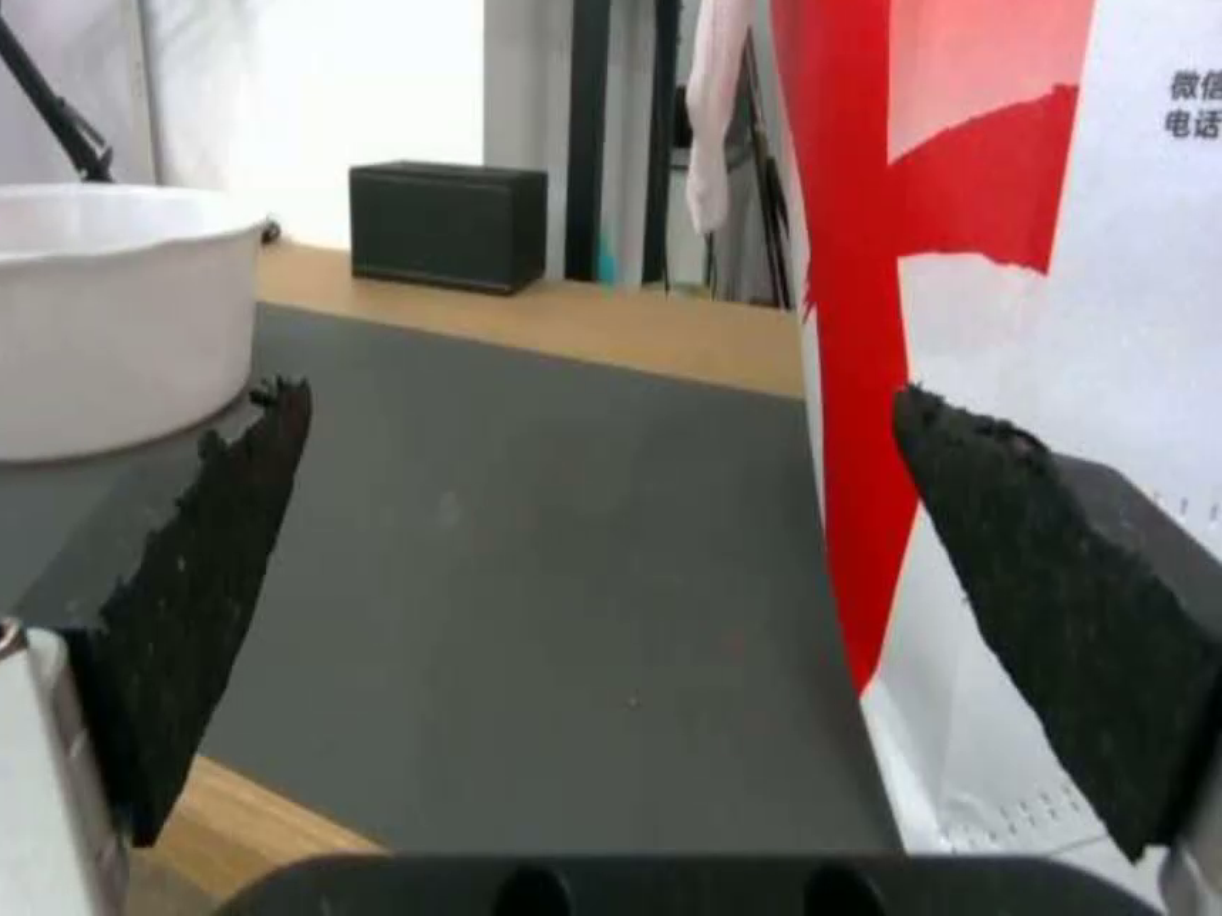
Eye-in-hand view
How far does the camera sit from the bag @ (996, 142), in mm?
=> roughly 170 millimeters
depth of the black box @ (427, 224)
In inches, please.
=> roughly 30.3 inches
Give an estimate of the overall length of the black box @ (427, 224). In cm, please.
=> roughly 22.2 centimeters
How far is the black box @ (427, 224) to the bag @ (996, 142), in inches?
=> roughly 25.8 inches
